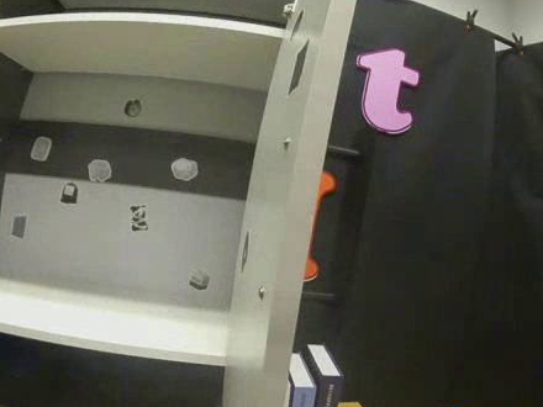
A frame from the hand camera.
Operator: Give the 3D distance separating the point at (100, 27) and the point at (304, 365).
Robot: 73.6 cm.
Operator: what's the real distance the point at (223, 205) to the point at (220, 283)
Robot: 17.3 cm.
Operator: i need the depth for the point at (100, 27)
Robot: 50.0 cm.
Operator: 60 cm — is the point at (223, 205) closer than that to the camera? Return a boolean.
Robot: False
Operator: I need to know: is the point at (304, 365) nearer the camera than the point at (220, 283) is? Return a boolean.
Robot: True
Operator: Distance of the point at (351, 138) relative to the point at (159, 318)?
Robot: 72.0 cm.
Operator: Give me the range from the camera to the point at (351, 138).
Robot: 103.1 cm.
